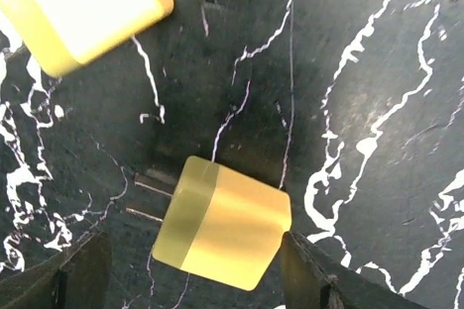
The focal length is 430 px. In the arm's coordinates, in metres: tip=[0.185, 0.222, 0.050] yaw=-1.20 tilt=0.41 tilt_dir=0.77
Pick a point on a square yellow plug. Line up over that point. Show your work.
Square yellow plug: pixel (228, 215)
Going straight down, the gripper lands at: (196, 232)
Error right in the image ~ 0.011 m
Error up in the image ~ 0.006 m
Image right, in the arm's axes = (cos(yaw), sin(yaw)) = (cos(-1.20), sin(-1.20)) = (0.362, -0.932)
Image up, in the arm's axes = (-sin(yaw), cos(yaw)) = (0.932, 0.362)
Move = error right * image right + error up * image up = 0.011 * (0.362, -0.932) + 0.006 * (0.932, 0.362) = (0.010, -0.008) m
Goal = tip + move = (0.185, 0.222) + (0.010, -0.008) = (0.195, 0.214) m
Length of the move = sqrt(0.010**2 + (-0.008)**2) = 0.013 m
Lined up before moving (within 0.02 m)? 0.013 < 0.02, so yes
